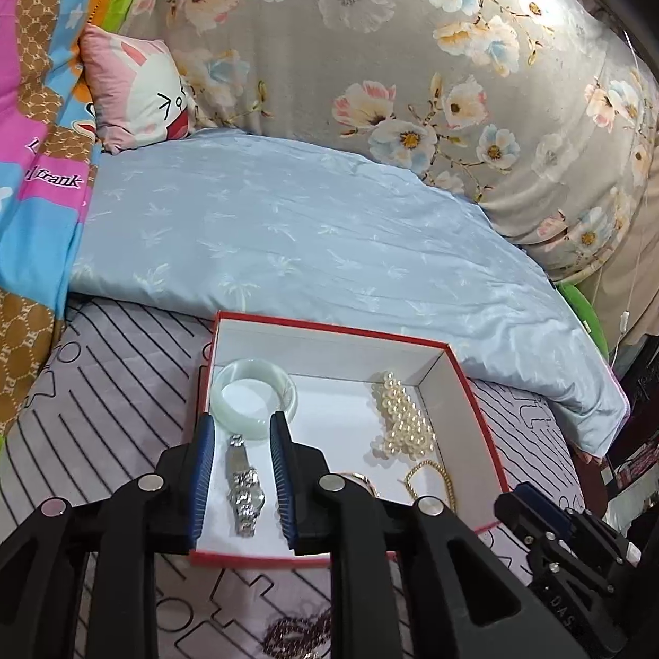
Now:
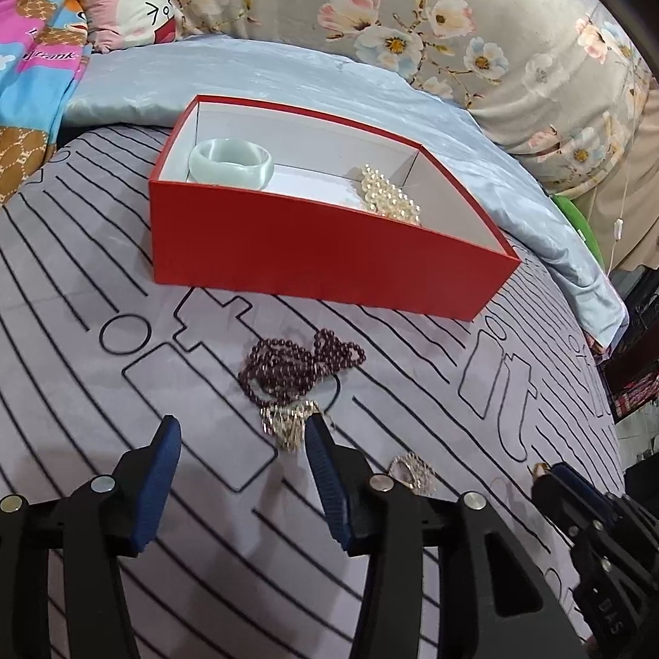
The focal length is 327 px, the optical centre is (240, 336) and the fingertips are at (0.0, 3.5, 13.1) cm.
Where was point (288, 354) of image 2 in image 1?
[300, 629]
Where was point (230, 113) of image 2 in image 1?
[253, 331]
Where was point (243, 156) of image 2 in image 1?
[266, 378]
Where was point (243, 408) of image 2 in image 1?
out of view
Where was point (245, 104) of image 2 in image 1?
[267, 322]
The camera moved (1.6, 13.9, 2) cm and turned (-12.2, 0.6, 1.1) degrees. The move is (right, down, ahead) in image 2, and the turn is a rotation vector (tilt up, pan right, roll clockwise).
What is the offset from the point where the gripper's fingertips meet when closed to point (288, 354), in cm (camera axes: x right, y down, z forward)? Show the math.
Match in image 1: (300, 629)
Lens distortion: too large to triangulate
Depth by eye ~ 15.3 cm
Right of the camera = (x - centre x) * depth / focal length = (288 - 240) * 15.3 / 327 = 2.2 cm
Down from the camera = (y - centre y) * depth / focal length = (354 - 336) * 15.3 / 327 = 0.8 cm
Offset = (right, down, depth) - fingertips = (2.2, 0.8, 15.3) - (0.0, 3.5, 13.1) = (2.2, -2.7, 2.2) cm
Between the fingers? no
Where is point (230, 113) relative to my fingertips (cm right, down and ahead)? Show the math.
Match in image 1: (253, 331)
Lens distortion: too large to triangulate
Depth by eye ~ 24.4 cm
Right of the camera ~ -0.9 cm
Down from the camera ~ -20.0 cm
Offset = (right, down, depth) - fingertips = (-0.9, -20.0, 24.4) - (0.0, 3.5, 13.1) = (-0.9, -23.5, 11.3) cm
Between the fingers? no
